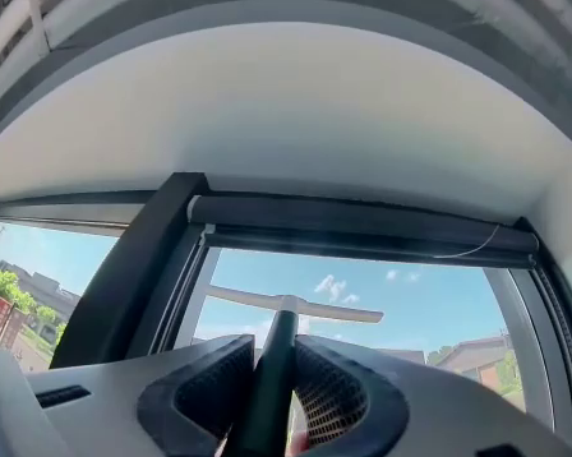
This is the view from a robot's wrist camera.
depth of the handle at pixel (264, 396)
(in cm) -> about 7.4 cm
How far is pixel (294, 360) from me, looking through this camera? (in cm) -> about 9.8 cm
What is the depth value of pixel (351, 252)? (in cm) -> about 29.1 cm
